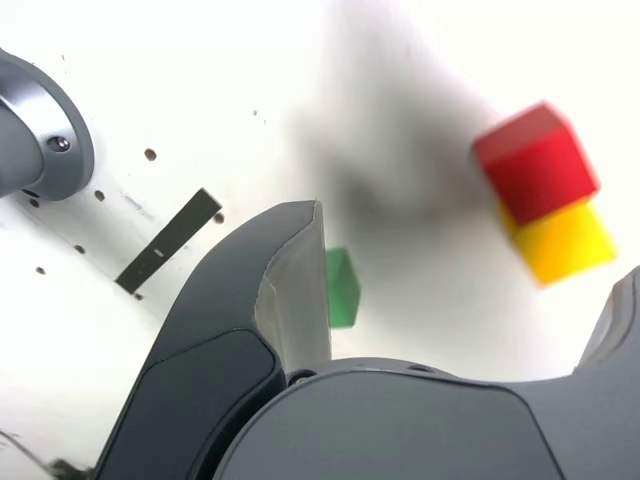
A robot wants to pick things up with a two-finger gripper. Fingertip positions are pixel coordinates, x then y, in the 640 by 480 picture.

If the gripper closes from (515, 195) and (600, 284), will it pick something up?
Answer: No

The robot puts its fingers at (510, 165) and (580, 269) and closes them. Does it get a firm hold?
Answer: No

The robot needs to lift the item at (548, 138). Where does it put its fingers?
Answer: [[478, 216], [606, 170]]

